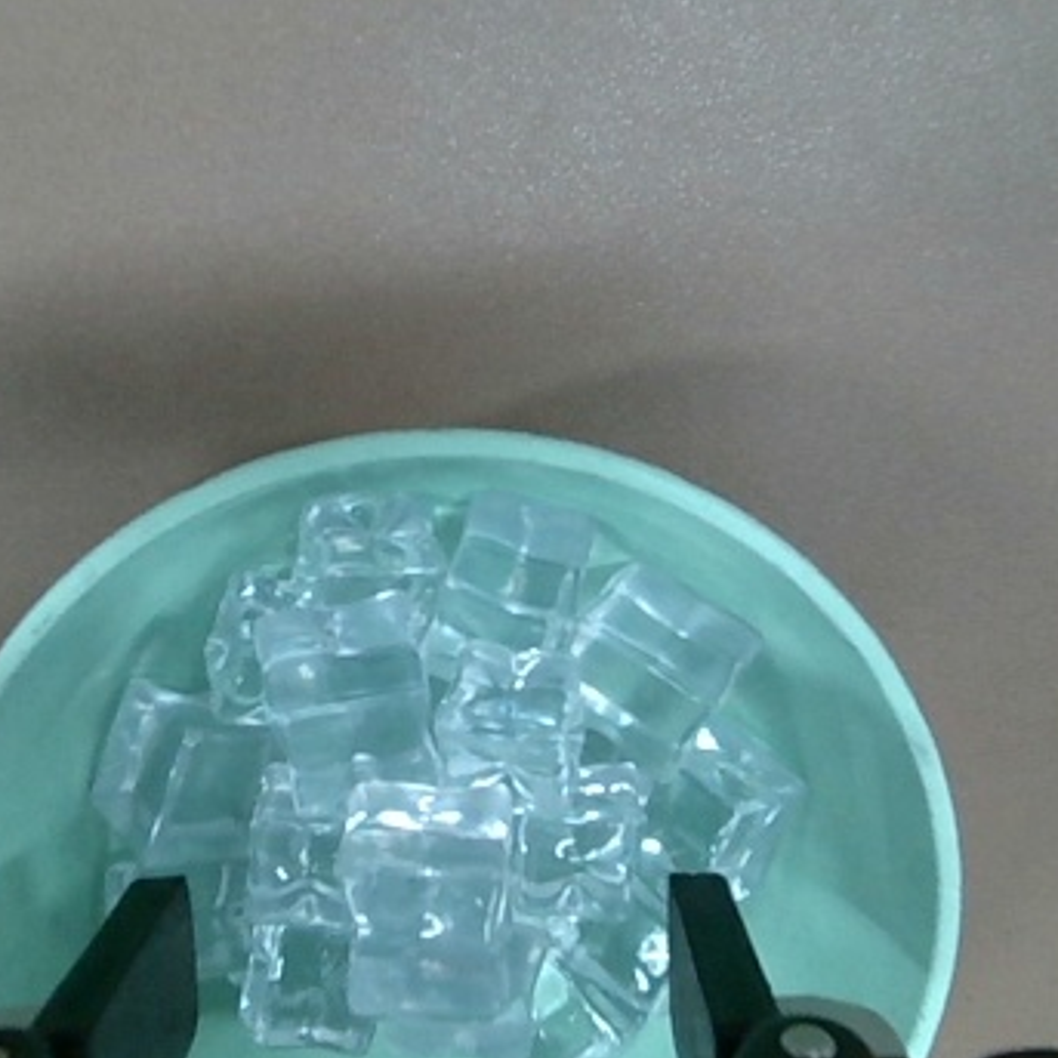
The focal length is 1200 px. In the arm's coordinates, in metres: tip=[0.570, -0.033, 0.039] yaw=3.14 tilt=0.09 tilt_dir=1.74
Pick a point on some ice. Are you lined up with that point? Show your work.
Ice: at (451, 735)
Going straight down, the gripper lands at: (432, 863)
Error right in the image ≈ 0.004 m
Error up in the image ≈ 0.020 m
Image right, in the arm's axes = (cos(yaw), sin(yaw)) = (cos(3.14), sin(3.14)) = (-1.000, 0.002)
Image up, in the arm's axes = (-sin(yaw), cos(yaw)) = (-0.002, -1.000)
Move = error right × image right + error up × image up = 0.004 × (-1.000, 0.002) + 0.020 × (-0.002, -1.000) = (-0.004, -0.020) m
Goal = tip + move = (0.570, -0.033) + (-0.004, -0.020) = (0.566, -0.053) m
Distance to move = √((-0.004)² + (-0.020)²) = 0.02040 m
Lined up (within 0.02 m)? 0.02040 ≥ 0.02, so no
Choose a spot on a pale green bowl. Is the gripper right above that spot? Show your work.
Pale green bowl: at (10, 766)
Going straight down, the gripper lands at: (432, 863)
Error right in the image ≈ -0.054 m
Error up in the image ≈ 0.025 m
Image right, in the arm's axes = (cos(yaw), sin(yaw)) = (cos(3.14), sin(3.14)) = (-1.000, 0.002)
Image up, in the arm's axes = (-sin(yaw), cos(yaw)) = (-0.002, -1.000)
Move = error right × image right + error up × image up = -0.054 × (-1.000, 0.002) + 0.025 × (-0.002, -1.000) = (0.054, -0.025) m
Goal = tip + move = (0.570, -0.033) + (0.054, -0.025) = (0.624, -0.058) m
Distance to move = √(0.054² + (-0.025)²) = 0.060 m
Lined up (within 0.02 m)? 0.060 ≥ 0.02, so no
